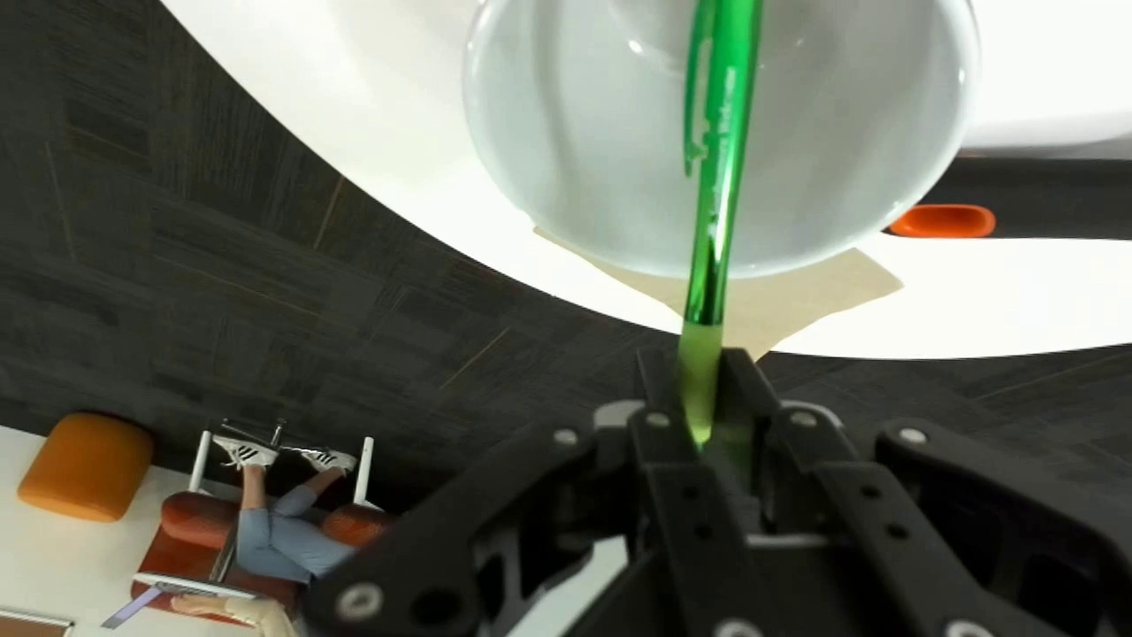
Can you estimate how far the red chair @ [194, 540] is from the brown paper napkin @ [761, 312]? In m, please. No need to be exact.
3.91 metres.

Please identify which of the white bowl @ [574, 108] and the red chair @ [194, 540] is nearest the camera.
The white bowl.

